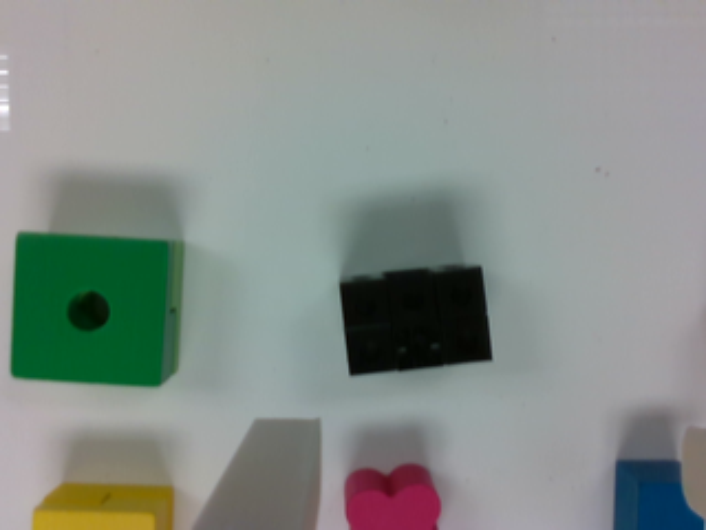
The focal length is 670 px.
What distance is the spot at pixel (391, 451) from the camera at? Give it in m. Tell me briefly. Estimated at 0.307m.
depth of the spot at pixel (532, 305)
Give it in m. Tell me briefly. Roughly 0.306m from the viewpoint.
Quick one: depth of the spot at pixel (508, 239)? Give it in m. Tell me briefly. 0.304m from the camera.
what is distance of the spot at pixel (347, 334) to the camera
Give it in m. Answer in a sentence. It's 0.268m away.
